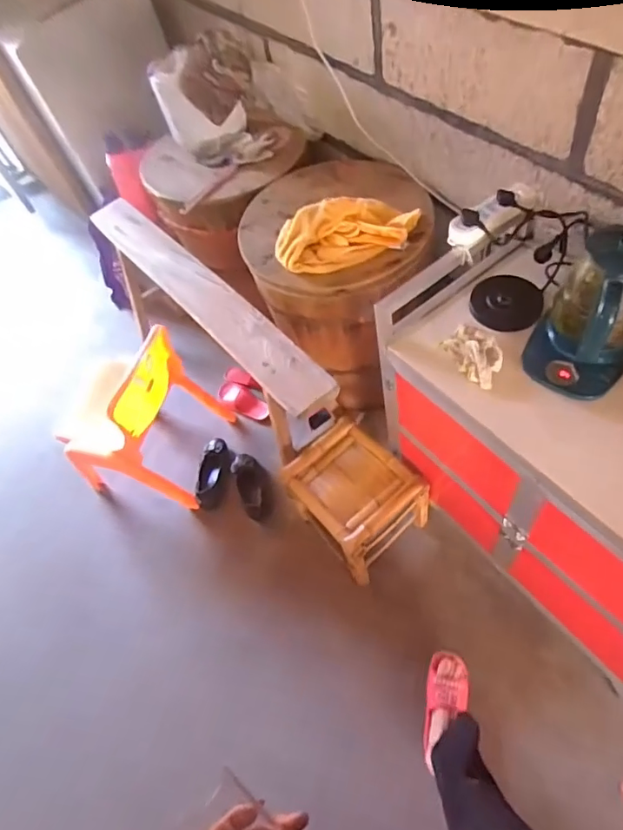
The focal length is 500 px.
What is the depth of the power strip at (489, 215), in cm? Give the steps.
Edge pixels: (448, 245), (534, 188)
Actual size ≈ 20.3 cm
Apparent size = √((534 − 448)² + (245 − 188)²) = 103 px
Depth = focal length × actual size ÷ apparent size = 500 × 20.3 ÷ 103 = 98.5 cm
